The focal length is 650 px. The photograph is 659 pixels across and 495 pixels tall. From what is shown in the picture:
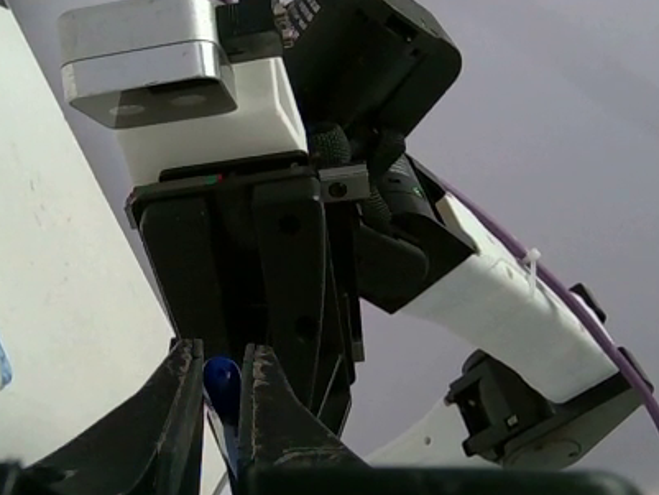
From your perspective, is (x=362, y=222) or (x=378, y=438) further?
(x=378, y=438)

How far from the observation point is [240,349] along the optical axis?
0.21 metres

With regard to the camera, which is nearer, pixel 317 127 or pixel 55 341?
pixel 317 127

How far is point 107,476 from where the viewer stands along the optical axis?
6.9 centimetres

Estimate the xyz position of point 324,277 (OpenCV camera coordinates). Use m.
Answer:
(-0.002, 0.009, 0.203)

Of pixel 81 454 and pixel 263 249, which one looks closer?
pixel 81 454

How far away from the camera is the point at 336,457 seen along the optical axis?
3.22 inches

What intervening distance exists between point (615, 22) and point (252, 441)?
84.2 centimetres

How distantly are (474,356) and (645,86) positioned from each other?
17.96 inches

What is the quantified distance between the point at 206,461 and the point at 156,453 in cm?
4.2

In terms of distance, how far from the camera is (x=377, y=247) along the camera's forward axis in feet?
0.98

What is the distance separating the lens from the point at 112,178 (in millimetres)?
872

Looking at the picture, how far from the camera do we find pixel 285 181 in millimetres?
199

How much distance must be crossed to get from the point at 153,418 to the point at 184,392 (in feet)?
0.05

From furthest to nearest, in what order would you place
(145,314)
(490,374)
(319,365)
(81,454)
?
(145,314) > (490,374) > (319,365) > (81,454)

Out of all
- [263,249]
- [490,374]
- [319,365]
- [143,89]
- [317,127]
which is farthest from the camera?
[490,374]

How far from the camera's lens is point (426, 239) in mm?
324

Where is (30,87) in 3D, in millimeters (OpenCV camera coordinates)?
(-367, -197, 766)

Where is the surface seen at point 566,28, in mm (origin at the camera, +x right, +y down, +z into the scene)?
(274, -255, 809)

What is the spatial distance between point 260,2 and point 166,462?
136 millimetres

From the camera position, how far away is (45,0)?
86.7 cm

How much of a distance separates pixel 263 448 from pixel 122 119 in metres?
0.13

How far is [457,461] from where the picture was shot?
1.691 ft
